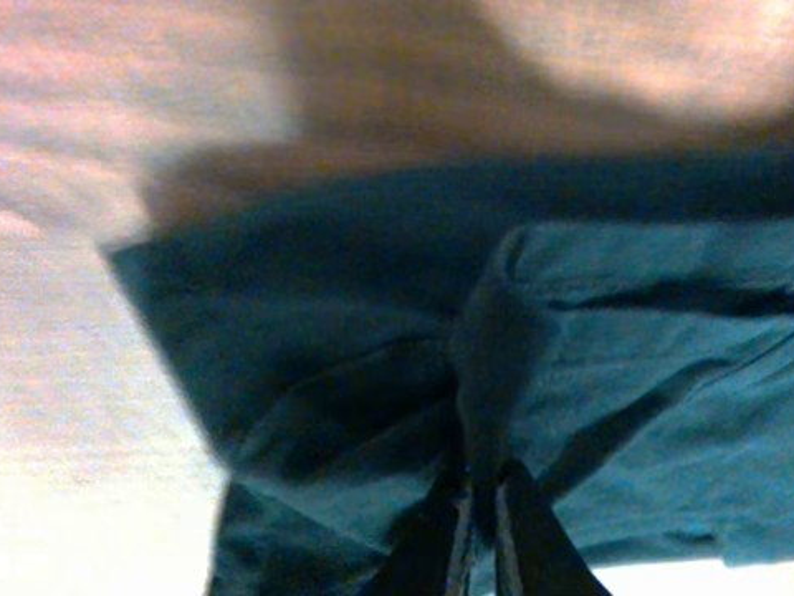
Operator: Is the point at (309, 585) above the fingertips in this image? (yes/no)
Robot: No.
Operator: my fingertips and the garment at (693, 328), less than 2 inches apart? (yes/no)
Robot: No.
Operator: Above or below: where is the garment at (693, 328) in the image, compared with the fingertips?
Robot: Above.
